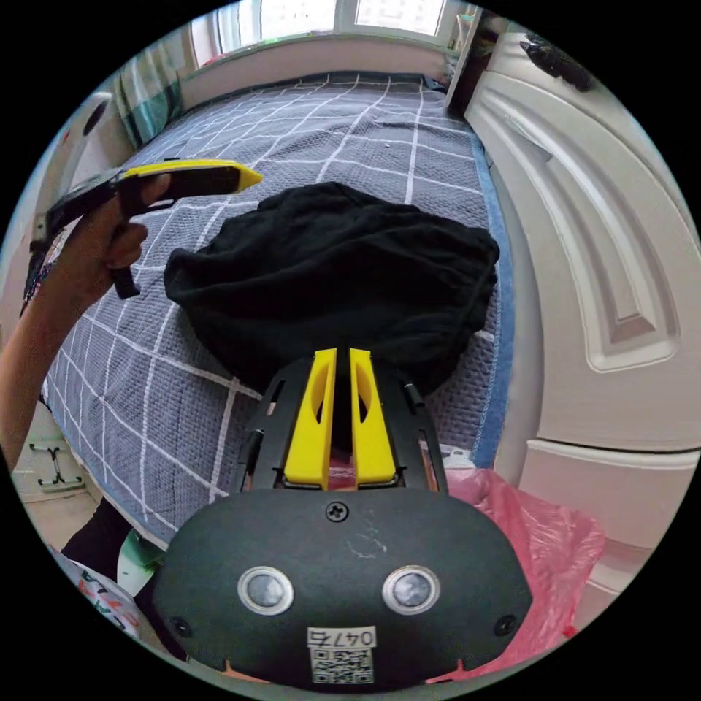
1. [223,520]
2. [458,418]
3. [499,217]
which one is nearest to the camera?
[223,520]

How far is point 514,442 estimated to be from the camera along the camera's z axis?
0.613ft

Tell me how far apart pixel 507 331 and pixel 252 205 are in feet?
1.377

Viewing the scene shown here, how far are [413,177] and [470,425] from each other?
15.75 inches

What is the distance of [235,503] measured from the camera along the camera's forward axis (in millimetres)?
44

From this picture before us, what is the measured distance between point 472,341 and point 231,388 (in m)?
0.285

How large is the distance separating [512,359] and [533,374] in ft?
0.125

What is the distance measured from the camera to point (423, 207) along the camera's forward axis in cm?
25.5

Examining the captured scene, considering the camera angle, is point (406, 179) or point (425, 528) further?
point (406, 179)

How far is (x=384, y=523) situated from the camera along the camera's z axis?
43mm

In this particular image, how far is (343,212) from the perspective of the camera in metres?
0.233

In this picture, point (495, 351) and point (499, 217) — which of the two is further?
point (499, 217)

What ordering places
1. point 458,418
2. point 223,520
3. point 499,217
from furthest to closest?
1. point 499,217
2. point 458,418
3. point 223,520

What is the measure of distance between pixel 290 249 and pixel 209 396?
0.201 m

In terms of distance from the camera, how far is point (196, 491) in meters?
0.188

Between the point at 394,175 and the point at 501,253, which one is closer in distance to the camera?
the point at 501,253

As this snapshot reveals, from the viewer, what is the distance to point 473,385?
0.673 ft

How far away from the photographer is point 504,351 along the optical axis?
0.209 m

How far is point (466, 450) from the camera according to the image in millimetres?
192

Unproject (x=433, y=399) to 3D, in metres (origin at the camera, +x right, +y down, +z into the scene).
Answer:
(0.085, 0.047, 0.204)

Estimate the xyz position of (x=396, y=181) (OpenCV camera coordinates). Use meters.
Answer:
(0.074, -0.294, 0.269)

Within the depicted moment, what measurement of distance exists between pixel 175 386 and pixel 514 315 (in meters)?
0.457

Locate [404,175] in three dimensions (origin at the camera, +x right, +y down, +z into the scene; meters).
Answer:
(0.093, -0.319, 0.275)
